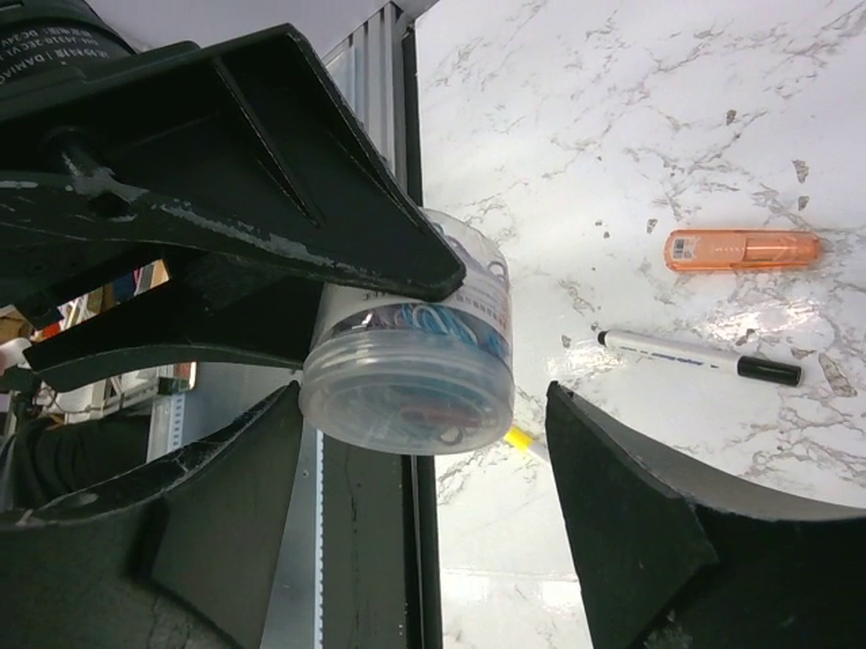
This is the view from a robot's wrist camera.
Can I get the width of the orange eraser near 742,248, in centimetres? 2.4cm
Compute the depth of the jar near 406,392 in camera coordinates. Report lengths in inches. 5.2in
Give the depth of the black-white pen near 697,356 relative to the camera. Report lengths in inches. 13.0in
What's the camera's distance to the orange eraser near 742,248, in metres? 0.323m
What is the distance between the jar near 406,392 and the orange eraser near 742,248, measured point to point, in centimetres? 28.2cm
